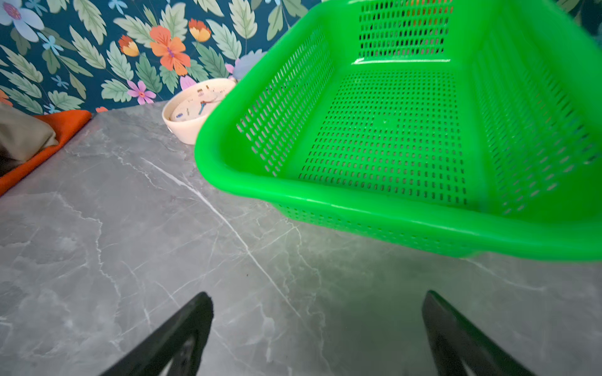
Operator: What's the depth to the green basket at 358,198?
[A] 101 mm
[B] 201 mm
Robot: A
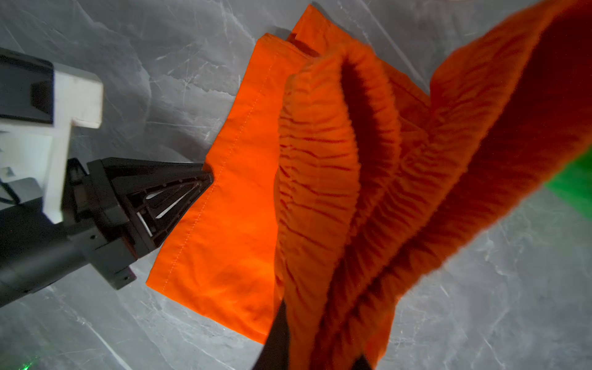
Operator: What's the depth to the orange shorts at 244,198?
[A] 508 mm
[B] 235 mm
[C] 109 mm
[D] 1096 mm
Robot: B
